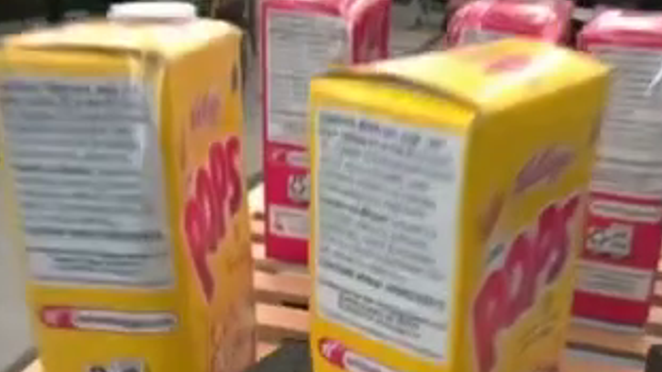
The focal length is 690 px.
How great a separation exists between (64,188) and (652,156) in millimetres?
197

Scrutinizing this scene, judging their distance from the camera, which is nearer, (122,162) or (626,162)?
(122,162)

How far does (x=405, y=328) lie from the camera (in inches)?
5.87

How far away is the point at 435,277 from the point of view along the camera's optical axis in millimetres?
141

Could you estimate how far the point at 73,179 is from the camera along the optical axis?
0.17 metres

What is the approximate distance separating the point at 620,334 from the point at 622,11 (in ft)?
0.43

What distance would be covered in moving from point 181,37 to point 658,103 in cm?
16.6

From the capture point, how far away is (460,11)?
0.27 meters

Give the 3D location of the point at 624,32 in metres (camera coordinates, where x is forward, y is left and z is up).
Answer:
(0.242, -0.106, 0.055)

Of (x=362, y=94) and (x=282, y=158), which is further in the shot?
(x=282, y=158)

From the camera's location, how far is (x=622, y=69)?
0.793 feet

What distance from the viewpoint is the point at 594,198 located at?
10.26 inches

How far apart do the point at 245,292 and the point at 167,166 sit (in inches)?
3.33

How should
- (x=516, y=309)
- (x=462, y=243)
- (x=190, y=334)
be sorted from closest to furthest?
(x=462, y=243), (x=516, y=309), (x=190, y=334)

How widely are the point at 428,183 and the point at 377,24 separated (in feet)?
0.60

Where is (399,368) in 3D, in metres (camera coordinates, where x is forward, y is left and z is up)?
(0.153, -0.016, -0.042)

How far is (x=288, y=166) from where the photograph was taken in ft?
1.01

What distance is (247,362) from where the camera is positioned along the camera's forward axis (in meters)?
0.25

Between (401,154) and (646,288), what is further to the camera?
(646,288)

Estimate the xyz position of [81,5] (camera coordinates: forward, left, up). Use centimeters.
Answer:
(435.4, 143.2, 104.3)

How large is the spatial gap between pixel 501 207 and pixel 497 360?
1.62 inches

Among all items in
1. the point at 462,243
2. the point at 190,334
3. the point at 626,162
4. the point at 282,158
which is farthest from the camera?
the point at 282,158

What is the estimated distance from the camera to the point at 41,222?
17.7 centimetres
